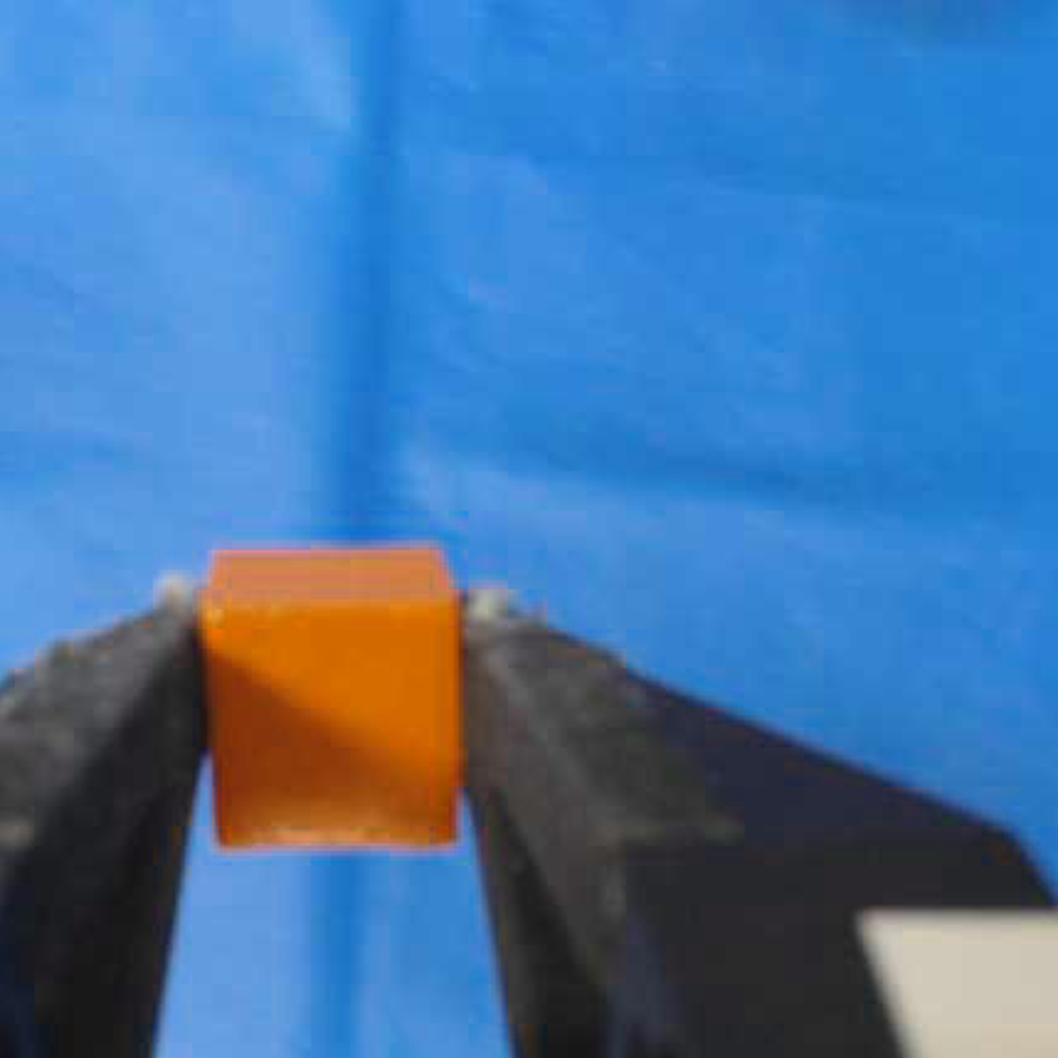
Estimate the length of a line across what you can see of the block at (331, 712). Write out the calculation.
Physical span ≈ 2.9 cm
Edges: (329, 551), (333, 847)
Apparent span = √((333 - 329)² + (847 - 551)²) = 296 px
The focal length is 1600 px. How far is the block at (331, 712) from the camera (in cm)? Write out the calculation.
Depth = focal length · physical span / apparent span = 1600 · 2.9 / 296 = 15.7 cm
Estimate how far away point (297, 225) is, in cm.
37.5
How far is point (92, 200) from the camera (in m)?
0.374
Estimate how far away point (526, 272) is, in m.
0.378
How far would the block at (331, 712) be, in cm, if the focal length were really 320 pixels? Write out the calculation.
Depth = focal length · physical span / apparent span = 320 · 2.9 / 296 = 3.1 cm
